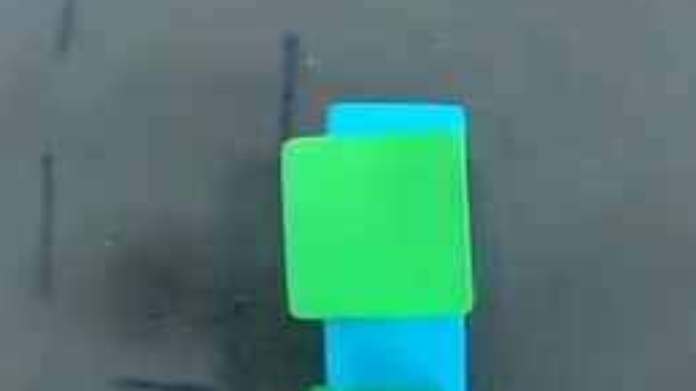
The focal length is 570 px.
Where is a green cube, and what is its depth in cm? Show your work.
Location: (376, 203)
Edge pixels: (284, 230), (467, 221)
Size in the image = sqrt((467 - 284)^2 + (230 - 221)^2) = 183 px
True size ≈ 2.9 cm
Depth = focal length * true size / size in the image = 570 * 2.9 / 183 = 9.0 cm
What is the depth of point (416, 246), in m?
0.089
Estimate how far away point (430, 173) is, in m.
0.088
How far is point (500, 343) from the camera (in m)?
0.145
